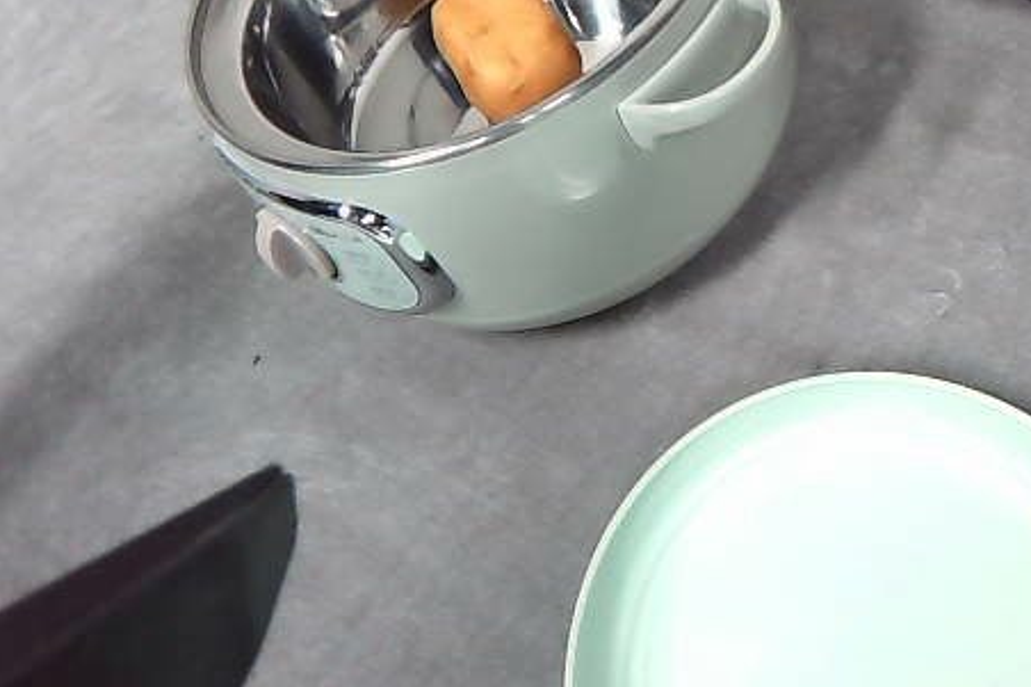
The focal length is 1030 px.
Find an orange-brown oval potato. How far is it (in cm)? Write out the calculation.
Location: (509, 44)
Endpoints: (452, 69), (552, 10)
Apparent span = √((552 − 452)² + (69 − 10)²) = 116 px
Actual span ≈ 5.0 cm
Distance = focal length × actual span / apparent span = 1030 × 5.0 / 116 = 44.4 cm
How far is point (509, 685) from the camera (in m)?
0.382
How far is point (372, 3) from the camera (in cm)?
49.8
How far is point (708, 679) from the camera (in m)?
0.356
